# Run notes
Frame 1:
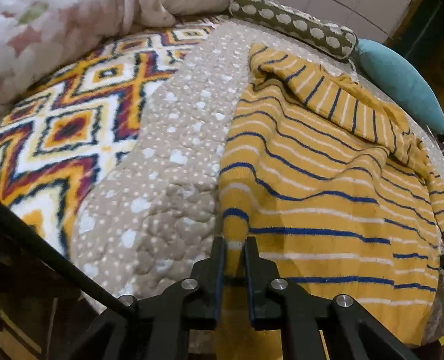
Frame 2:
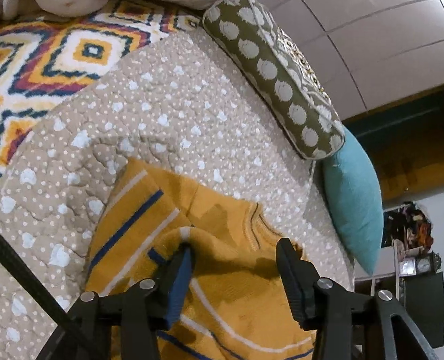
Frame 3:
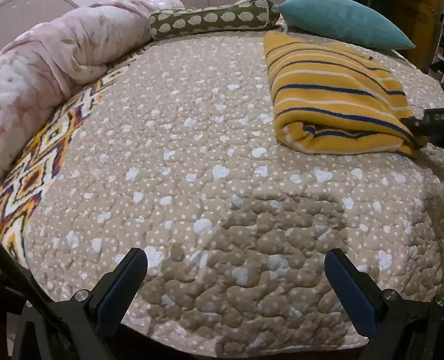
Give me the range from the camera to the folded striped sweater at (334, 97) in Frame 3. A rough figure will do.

It's about 7 inches away.

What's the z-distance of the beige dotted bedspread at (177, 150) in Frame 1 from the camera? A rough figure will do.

It's roughly 8 inches from the lens.

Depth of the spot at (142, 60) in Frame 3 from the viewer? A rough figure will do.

19 inches.

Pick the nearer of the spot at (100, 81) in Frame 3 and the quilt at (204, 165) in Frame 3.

The quilt at (204, 165) in Frame 3, by the look of it.

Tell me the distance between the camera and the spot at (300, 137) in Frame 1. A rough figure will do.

About 9 inches from the camera.

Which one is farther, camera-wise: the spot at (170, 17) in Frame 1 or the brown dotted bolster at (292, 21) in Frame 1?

The brown dotted bolster at (292, 21) in Frame 1 is further.

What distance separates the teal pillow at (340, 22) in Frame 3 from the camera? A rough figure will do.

The camera is 16 inches from the teal pillow at (340, 22) in Frame 3.

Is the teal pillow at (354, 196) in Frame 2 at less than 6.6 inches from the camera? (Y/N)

N

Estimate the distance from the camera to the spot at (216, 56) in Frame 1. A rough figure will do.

It's roughly 13 inches from the lens.

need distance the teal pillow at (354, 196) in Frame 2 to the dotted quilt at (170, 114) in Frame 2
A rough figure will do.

Straight line: 17 inches.

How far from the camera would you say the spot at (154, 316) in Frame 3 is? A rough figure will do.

The spot at (154, 316) in Frame 3 sits about 5 inches away.

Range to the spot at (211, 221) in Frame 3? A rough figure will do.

Maybe 7 inches.

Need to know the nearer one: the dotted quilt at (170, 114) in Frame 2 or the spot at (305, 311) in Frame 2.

The spot at (305, 311) in Frame 2 is closer.

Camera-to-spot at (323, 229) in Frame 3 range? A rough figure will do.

Depth: 6 inches.

